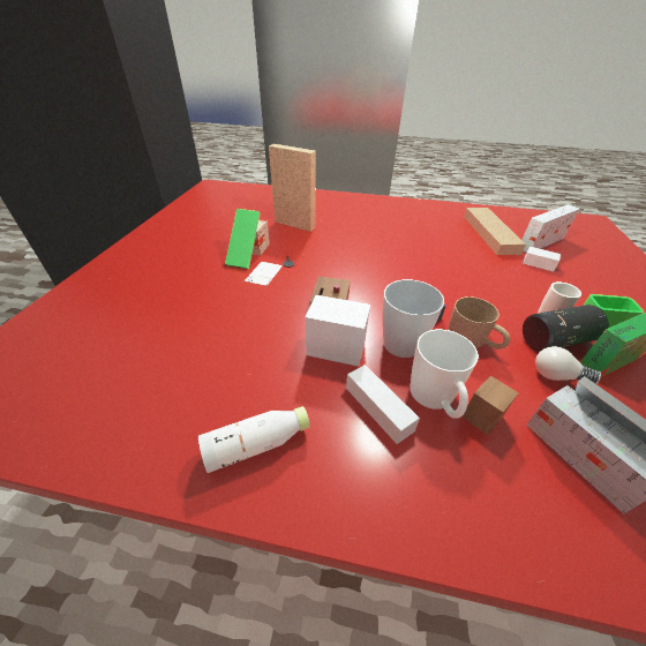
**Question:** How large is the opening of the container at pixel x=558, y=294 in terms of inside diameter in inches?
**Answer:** 1.8 inches

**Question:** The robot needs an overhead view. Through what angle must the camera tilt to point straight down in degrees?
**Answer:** 49°

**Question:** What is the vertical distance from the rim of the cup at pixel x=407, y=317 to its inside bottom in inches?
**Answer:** 4.0 inches

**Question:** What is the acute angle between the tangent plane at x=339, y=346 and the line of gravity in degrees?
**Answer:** 0°

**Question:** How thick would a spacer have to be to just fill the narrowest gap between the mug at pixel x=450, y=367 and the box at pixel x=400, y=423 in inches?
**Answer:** 1.5 inches

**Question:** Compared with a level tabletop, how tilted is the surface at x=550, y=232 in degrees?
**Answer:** 90°

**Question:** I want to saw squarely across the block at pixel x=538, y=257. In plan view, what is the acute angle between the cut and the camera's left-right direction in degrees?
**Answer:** 59°

